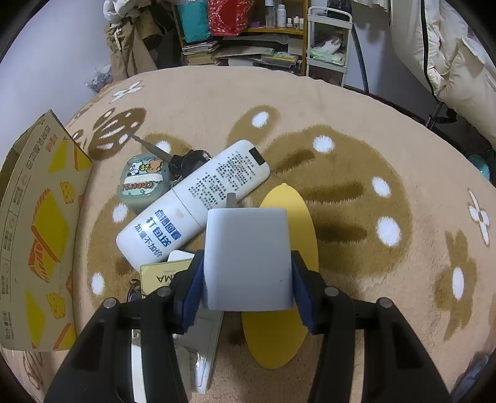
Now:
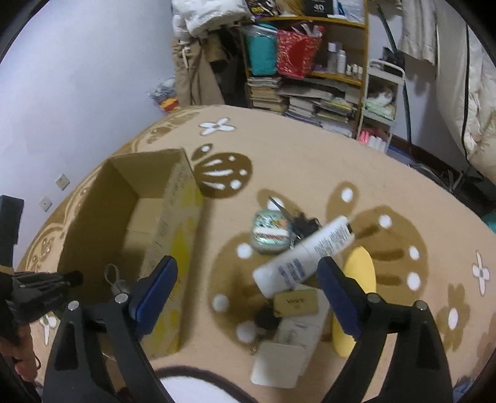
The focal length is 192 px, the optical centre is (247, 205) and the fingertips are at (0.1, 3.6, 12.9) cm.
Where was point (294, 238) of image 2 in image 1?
[172, 183]
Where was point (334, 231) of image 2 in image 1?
[227, 161]
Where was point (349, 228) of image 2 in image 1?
[258, 156]
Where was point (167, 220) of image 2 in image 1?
[23, 186]
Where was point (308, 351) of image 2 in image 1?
[202, 359]
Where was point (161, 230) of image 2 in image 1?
[14, 197]
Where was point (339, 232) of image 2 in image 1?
[237, 162]
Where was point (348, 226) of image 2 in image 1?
[255, 153]
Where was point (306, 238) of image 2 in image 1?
[184, 179]
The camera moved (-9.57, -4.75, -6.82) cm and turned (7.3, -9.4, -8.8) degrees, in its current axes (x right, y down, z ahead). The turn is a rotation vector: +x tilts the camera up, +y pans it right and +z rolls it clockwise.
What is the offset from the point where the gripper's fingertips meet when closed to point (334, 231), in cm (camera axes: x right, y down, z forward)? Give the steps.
In image 1: (227, 161)
Lens distortion: too large to triangulate
Depth by eye ≈ 21.7 cm
Right of the camera ≈ 10.8 cm
Down from the camera ≈ 3.1 cm
From the fingertips = (right, down, depth) − fingertips = (10.8, 3.1, 21.7) − (0.1, 3.6, 12.9) = (10.7, -0.5, 8.8) cm
Between the fingers? no
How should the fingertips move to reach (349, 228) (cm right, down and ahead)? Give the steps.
In image 1: (258, 156)
Lens distortion: too large to triangulate
Depth by eye ≈ 22.3 cm
Right of the camera ≈ 13.4 cm
Down from the camera ≈ 2.9 cm
From the fingertips = (right, down, depth) − fingertips = (13.4, 2.9, 22.3) − (0.1, 3.6, 12.9) = (13.3, -0.7, 9.4) cm
Between the fingers? no
